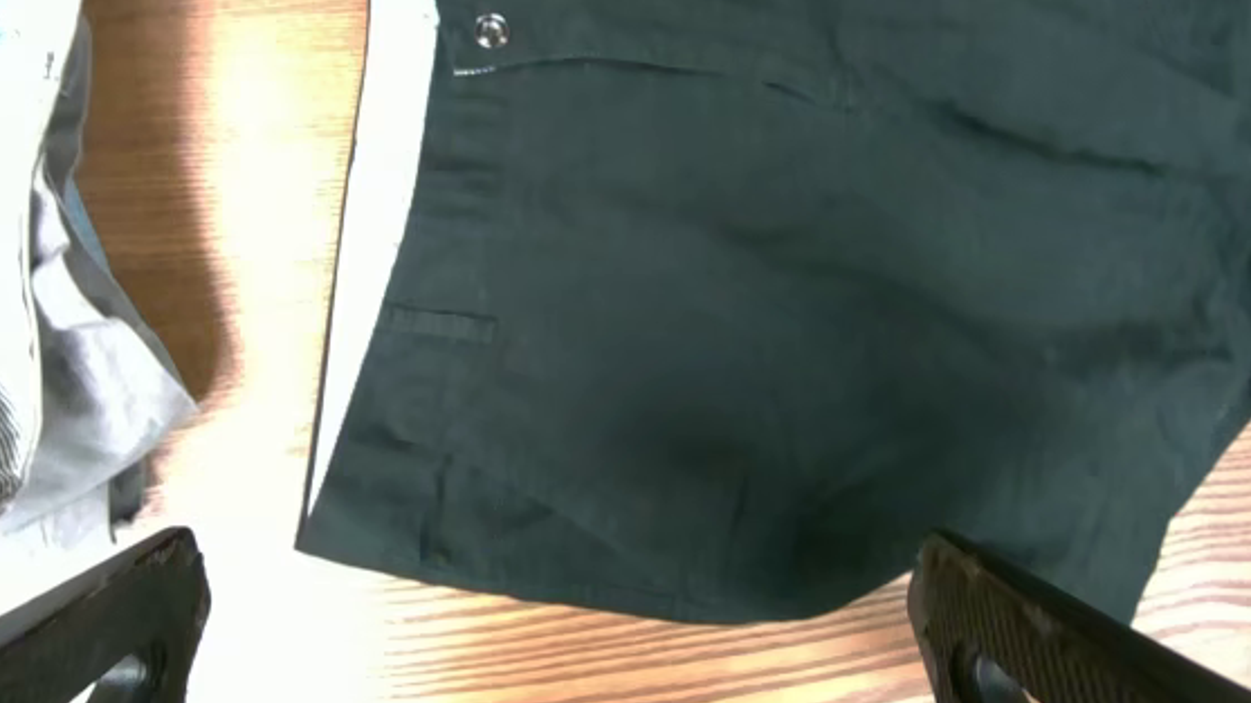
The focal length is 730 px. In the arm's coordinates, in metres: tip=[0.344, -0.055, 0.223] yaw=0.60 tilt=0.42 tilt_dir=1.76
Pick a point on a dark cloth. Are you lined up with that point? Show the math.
Dark cloth: pixel (836, 284)
Where the gripper would land: (468, 345)
Error right in the image ≈ 0.181 m
Error up in the image ≈ 0.029 m
Image right, in the arm's axes = (cos(yaw), sin(yaw)) = (cos(0.60), sin(0.60)) = (0.825, 0.565)
Image up, in the arm's axes = (-sin(yaw), cos(yaw)) = (-0.565, 0.825)
Move = error right × image right + error up × image up = 0.181 × (0.825, 0.565) + 0.029 × (-0.565, 0.825) = (0.133, 0.126) m
New position = tip + move = (0.344, -0.055) + (0.133, 0.126) = (0.477, 0.071) m
Length of the move = √(0.133² + 0.126²) = 0.183 m
Lined up (within 0.02 m)? 0.183 ≥ 0.02, so no
